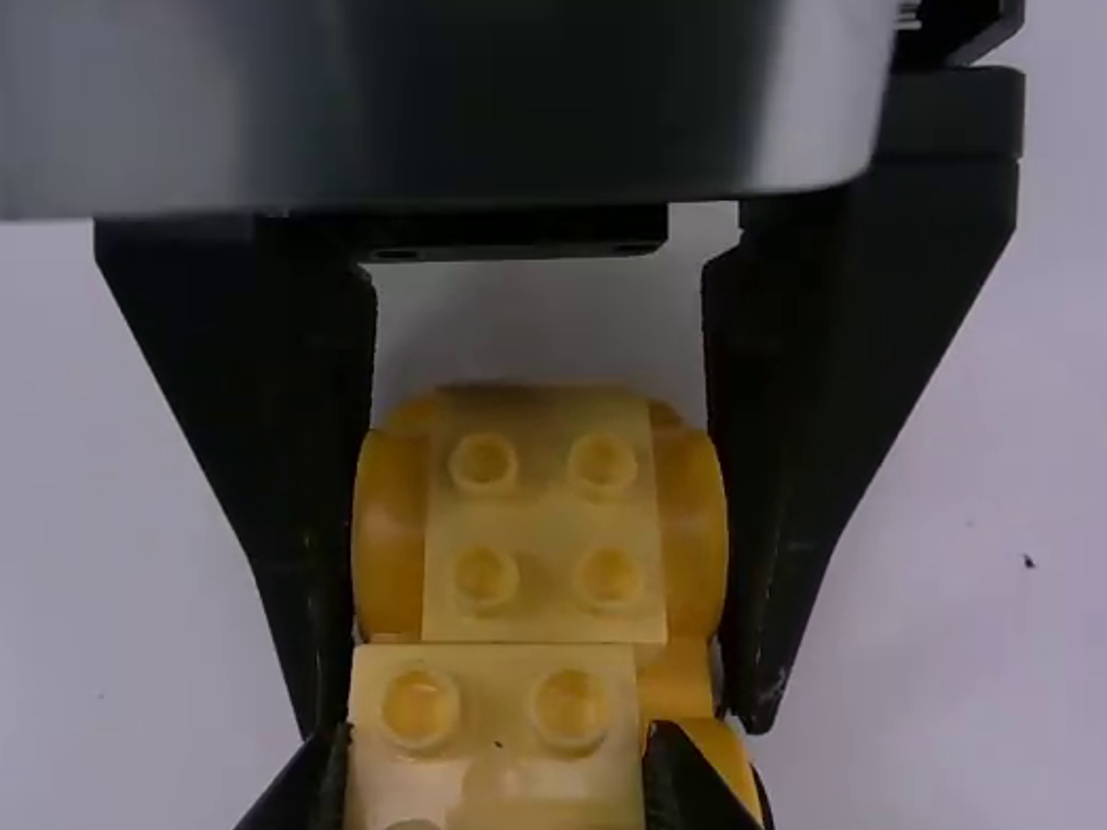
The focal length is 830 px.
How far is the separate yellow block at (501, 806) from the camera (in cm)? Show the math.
Physical size ≈ 3.1 cm
Edge pixels: (347, 806), (641, 806)
Apparent size = 641 - 347 = 294 px
Distance from the camera = focal length × physical size / apparent size = 830 × 3.1 / 294 = 8.8 cm
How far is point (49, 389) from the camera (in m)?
0.170
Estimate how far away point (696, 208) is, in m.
0.186
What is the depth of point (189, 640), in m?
0.146
